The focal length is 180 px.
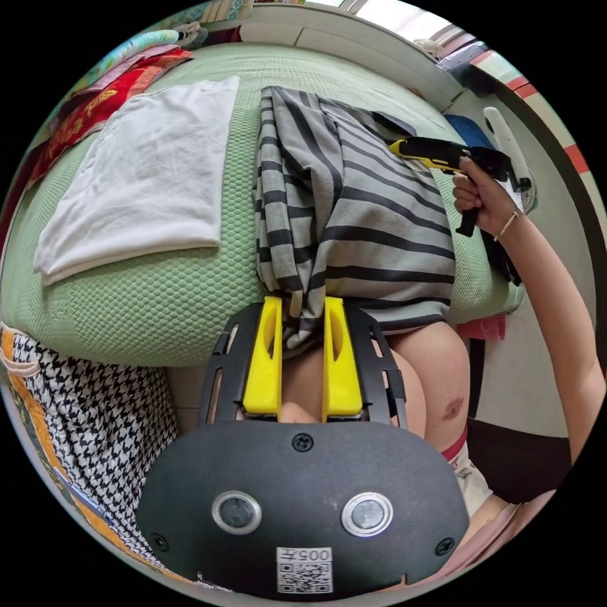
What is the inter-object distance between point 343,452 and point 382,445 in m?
0.013

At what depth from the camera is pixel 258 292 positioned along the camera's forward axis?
16.4 cm

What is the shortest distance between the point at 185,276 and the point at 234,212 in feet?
0.258

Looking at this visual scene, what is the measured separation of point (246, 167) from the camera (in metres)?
0.154

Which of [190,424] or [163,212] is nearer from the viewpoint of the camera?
[163,212]

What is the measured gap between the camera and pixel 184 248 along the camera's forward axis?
13.8cm

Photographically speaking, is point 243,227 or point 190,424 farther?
point 190,424

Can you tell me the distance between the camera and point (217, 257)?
0.150m

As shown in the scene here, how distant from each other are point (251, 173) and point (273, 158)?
3.8 centimetres

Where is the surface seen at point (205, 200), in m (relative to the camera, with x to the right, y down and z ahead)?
(-0.100, -0.106, 0.139)

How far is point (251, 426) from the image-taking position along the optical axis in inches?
1.94

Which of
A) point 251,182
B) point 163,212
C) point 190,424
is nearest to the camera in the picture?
point 163,212

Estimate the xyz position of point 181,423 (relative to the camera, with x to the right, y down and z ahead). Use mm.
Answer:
(-473, 432, 481)

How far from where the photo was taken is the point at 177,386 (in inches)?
19.82

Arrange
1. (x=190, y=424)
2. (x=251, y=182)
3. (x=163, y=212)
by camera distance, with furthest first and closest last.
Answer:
(x=190, y=424)
(x=251, y=182)
(x=163, y=212)

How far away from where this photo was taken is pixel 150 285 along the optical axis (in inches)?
5.10

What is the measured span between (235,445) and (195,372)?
641 mm

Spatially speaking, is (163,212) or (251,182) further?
(251,182)

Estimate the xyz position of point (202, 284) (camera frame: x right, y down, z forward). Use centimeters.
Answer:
(-9.6, -2.3, 14.7)

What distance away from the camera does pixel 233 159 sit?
0.487ft

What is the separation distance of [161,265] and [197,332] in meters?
0.075

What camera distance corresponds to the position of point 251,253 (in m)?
0.160
